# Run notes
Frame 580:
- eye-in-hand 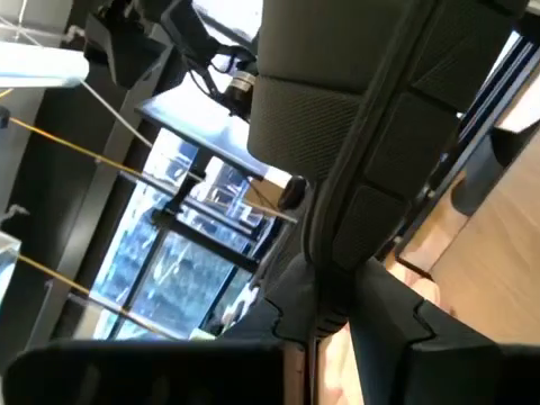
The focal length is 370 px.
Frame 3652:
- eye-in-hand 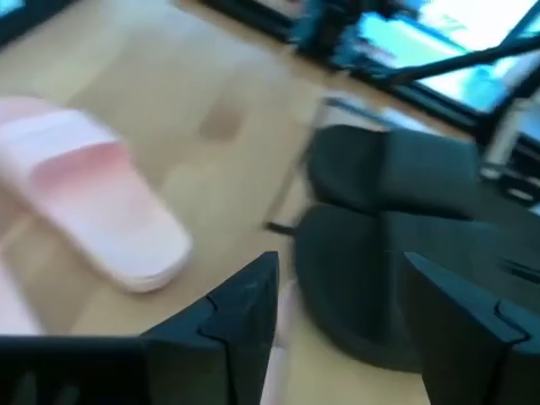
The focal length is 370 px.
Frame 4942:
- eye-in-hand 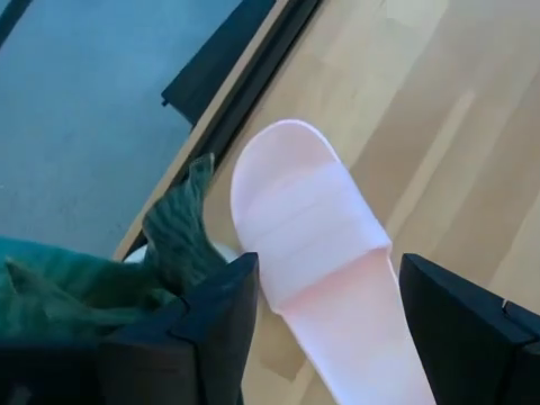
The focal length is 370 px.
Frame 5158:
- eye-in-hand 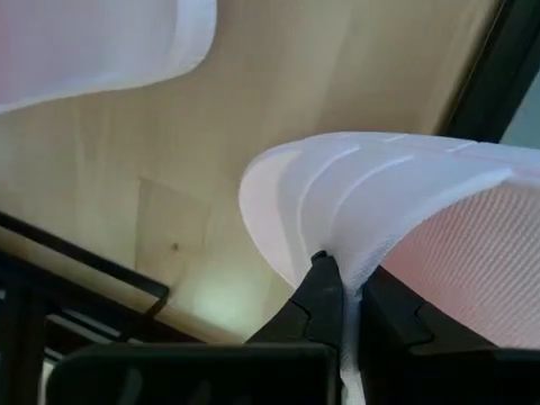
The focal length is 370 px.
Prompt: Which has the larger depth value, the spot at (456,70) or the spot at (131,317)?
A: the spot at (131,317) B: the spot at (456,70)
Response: A: the spot at (131,317)

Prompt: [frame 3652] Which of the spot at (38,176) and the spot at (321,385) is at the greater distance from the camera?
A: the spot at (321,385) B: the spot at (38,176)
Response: B: the spot at (38,176)

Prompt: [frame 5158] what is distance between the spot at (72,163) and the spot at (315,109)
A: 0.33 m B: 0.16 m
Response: B: 0.16 m

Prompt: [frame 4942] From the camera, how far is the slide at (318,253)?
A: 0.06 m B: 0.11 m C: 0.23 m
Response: C: 0.23 m

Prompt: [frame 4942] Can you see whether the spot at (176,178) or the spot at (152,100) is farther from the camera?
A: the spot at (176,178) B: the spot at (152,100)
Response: B: the spot at (152,100)

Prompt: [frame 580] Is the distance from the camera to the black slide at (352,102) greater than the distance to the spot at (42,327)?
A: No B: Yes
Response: A: No

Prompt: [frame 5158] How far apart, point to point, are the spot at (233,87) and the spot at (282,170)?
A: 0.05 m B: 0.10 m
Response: A: 0.05 m

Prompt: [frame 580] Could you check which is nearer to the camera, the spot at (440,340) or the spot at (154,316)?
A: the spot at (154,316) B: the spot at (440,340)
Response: B: the spot at (440,340)

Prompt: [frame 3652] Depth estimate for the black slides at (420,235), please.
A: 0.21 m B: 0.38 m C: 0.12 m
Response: A: 0.21 m

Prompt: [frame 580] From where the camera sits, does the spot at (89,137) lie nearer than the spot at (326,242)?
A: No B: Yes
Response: A: No

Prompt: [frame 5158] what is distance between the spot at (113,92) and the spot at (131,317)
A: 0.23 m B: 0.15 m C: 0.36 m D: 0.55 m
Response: B: 0.15 m

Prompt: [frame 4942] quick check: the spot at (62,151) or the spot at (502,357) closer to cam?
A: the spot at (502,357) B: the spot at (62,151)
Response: A: the spot at (502,357)

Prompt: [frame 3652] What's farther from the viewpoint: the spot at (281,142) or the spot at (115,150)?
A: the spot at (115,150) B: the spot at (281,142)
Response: B: the spot at (281,142)

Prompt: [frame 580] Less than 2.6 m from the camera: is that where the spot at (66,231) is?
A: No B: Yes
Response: A: No

